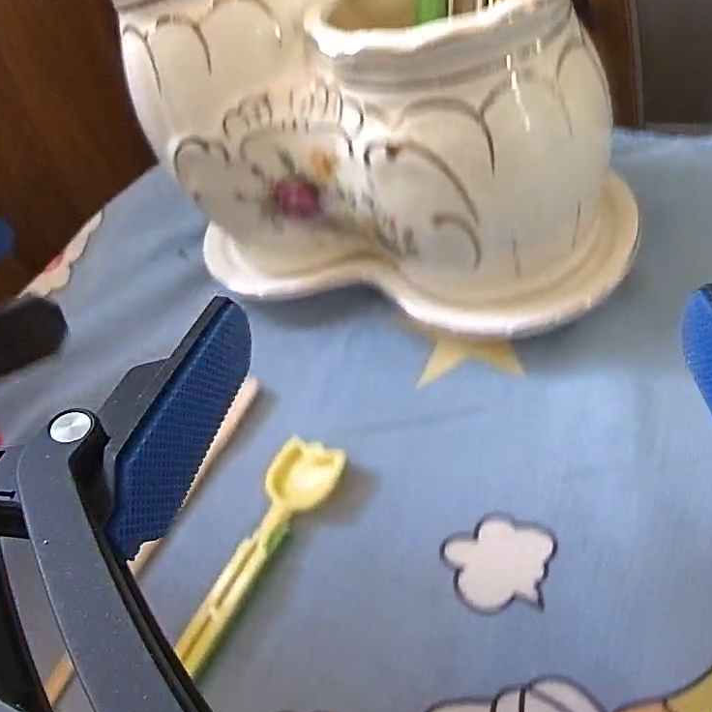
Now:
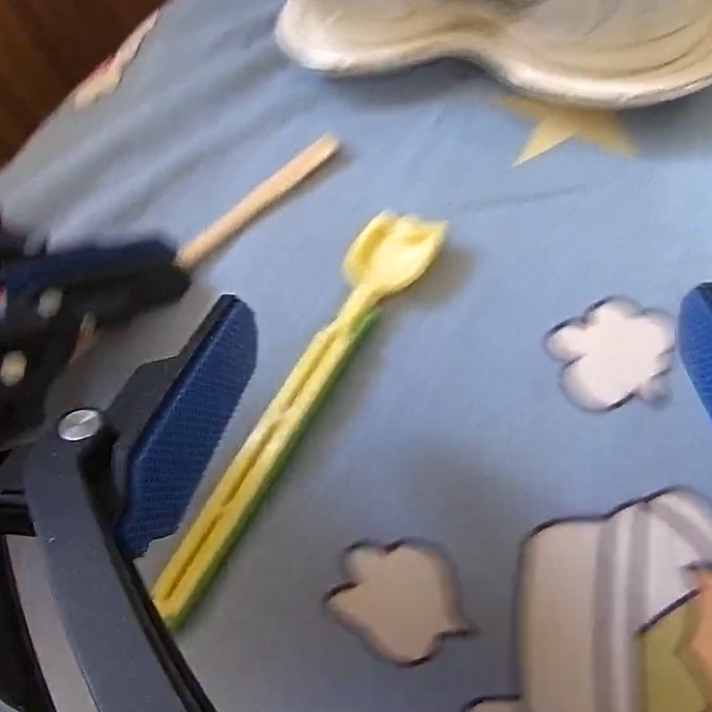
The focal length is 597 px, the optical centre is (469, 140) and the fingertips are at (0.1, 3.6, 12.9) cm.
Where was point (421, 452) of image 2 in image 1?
[334, 643]
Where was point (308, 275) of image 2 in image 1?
[232, 492]
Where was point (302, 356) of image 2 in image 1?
[230, 561]
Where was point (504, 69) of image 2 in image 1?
[399, 301]
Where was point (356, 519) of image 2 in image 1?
[280, 694]
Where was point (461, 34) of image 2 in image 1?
[362, 263]
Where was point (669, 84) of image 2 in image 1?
[550, 312]
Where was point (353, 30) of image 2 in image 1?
[267, 259]
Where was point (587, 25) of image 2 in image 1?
[469, 264]
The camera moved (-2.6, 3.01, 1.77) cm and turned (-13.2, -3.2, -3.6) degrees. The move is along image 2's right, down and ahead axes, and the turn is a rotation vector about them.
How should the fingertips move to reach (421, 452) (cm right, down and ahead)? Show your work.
Match in image 1: (334, 643)
Lens distortion: too large to triangulate
Depth ~ 12.9 cm
Right of the camera ~ -1.1 cm
Down from the camera ~ 7.5 cm
Offset = (right, down, depth) - fingertips = (-1.1, 7.5, 12.9) - (0.1, 3.6, 12.9) = (-1.2, 3.9, 0.0) cm
If I closed now, would that point be between the fingertips? no
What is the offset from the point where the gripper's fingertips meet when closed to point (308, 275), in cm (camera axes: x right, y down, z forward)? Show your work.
Match in image 1: (232, 492)
Lens distortion: too large to triangulate
Depth ~ 17.2 cm
Right of the camera ~ -4.9 cm
Down from the camera ~ 4.1 cm
Offset = (right, down, depth) - fingertips = (-4.9, 4.1, 17.2) - (0.1, 3.6, 12.9) = (-5.0, 0.5, 4.3) cm
If I closed now, would that point be between the fingertips? no
